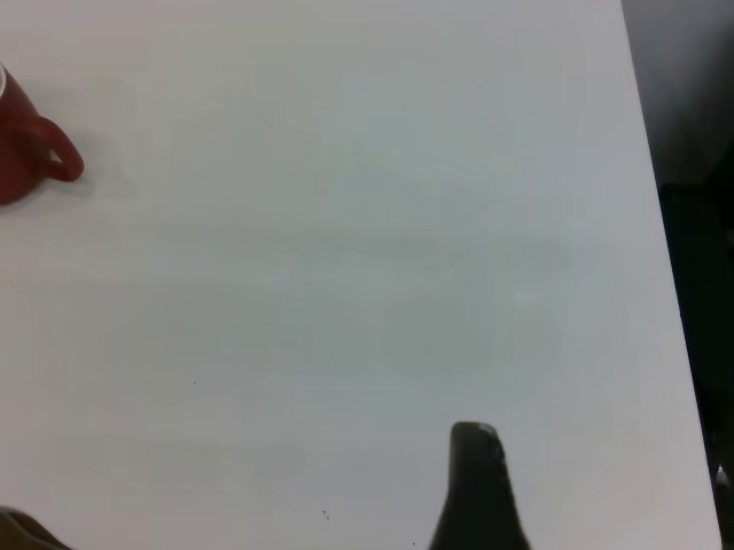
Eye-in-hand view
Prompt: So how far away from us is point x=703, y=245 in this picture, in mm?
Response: roughly 1038 mm

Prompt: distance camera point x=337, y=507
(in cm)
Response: roughly 45.0 cm

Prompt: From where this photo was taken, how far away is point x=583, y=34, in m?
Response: roughly 0.668 m

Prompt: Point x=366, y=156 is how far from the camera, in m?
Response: roughly 0.588 m

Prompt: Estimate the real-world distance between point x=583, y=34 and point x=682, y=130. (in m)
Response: roughly 0.711 m

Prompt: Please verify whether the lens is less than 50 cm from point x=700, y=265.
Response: nope

